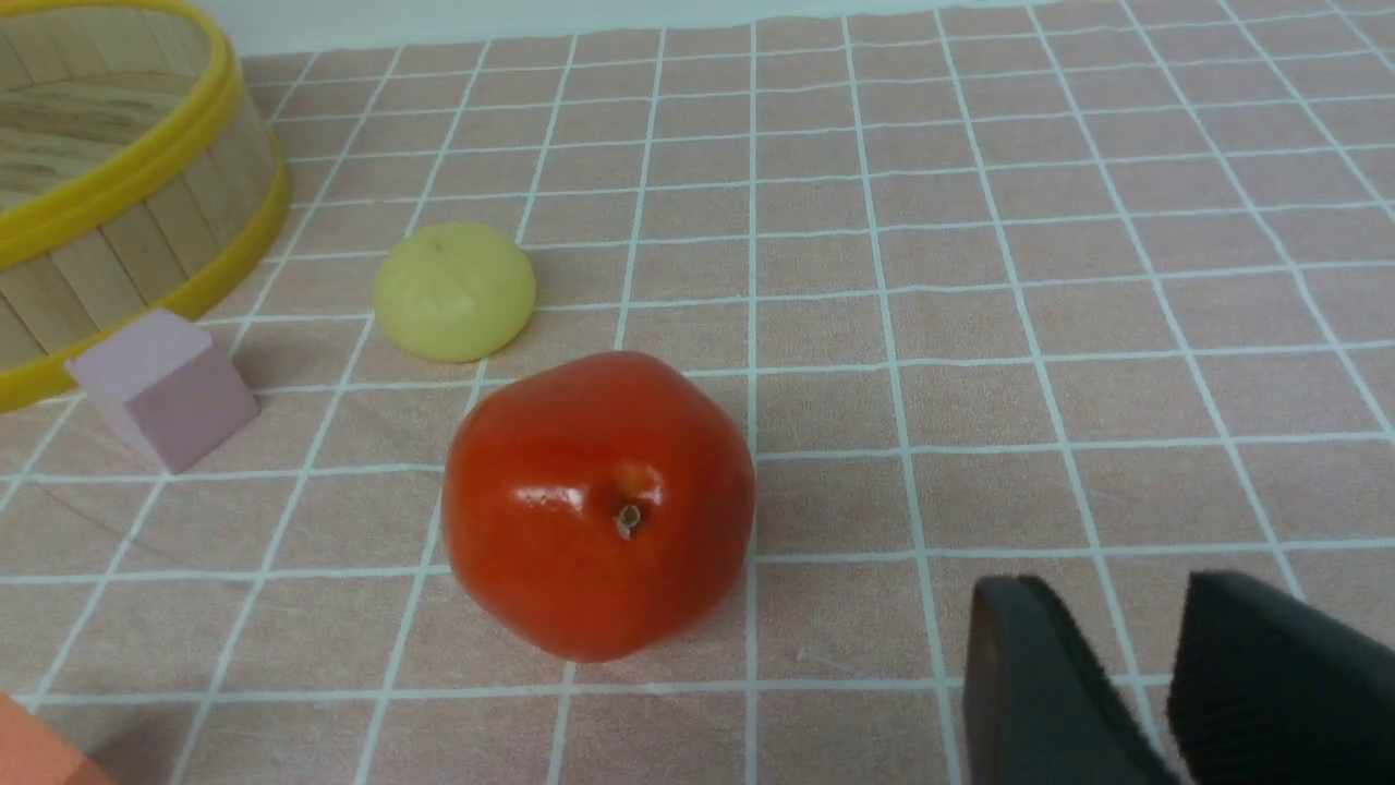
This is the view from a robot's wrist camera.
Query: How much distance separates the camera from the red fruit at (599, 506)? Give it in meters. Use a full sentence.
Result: In camera coordinates, the red fruit at (599, 506) has a depth of 0.217 m.
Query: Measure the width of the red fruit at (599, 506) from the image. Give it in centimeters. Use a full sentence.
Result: The estimated width of the red fruit at (599, 506) is 7.7 cm.
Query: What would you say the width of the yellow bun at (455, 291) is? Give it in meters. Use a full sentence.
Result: Measured across, the yellow bun at (455, 291) comes to 0.055 m.
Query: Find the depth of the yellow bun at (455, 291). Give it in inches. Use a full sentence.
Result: The distance between the lens and the yellow bun at (455, 291) is 13.3 in.
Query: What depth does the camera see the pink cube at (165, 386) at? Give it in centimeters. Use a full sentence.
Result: The pink cube at (165, 386) is at a depth of 31.0 cm.
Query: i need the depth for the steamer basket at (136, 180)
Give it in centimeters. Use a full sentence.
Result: The steamer basket at (136, 180) is at a depth of 35.0 cm.
